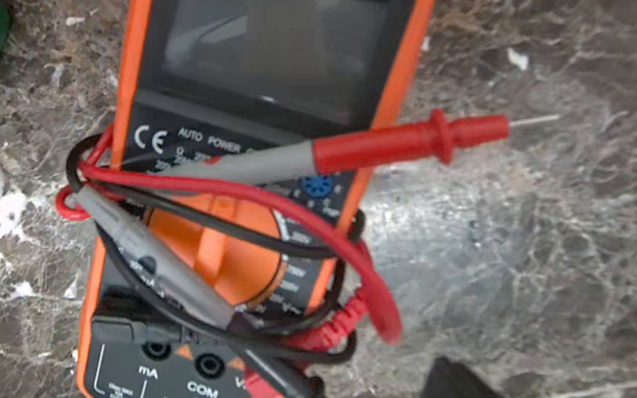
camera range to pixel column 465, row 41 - 6.9 inches
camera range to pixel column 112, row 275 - 6.0 inches
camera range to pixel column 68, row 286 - 7.8 inches
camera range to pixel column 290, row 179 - 5.3 inches
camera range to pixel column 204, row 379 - 6.5 inches
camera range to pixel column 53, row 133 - 7.0 inches
